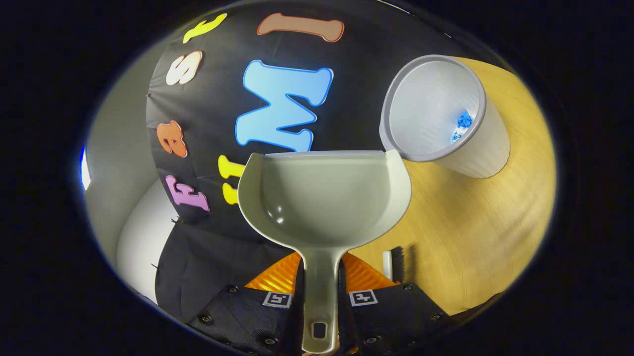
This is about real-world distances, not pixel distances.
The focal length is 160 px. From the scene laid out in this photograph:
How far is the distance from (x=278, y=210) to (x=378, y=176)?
11.7cm

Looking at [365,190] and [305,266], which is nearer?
[305,266]

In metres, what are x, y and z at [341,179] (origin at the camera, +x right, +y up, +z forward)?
(0.030, 0.018, 0.175)

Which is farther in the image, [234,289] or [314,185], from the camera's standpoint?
[314,185]

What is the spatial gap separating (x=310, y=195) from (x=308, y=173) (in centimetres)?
2.9

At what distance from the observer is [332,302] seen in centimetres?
9.3

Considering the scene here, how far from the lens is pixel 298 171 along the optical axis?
0.599 ft

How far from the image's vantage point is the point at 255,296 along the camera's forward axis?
0.217 feet

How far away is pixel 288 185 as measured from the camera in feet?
0.587

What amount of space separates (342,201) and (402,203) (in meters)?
0.062

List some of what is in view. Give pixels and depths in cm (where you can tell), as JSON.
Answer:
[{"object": "bin", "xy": [436, 113]}, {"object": "scoop", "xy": [324, 197], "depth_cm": 17.1}]

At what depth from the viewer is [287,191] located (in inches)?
6.97

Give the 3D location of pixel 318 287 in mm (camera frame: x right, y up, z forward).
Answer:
(4, -78, 101)

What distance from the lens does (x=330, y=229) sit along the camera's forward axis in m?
0.159

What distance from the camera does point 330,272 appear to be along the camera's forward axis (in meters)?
0.109

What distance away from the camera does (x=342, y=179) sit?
0.175 m

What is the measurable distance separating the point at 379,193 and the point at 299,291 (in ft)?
0.441

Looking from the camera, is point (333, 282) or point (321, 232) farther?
point (321, 232)
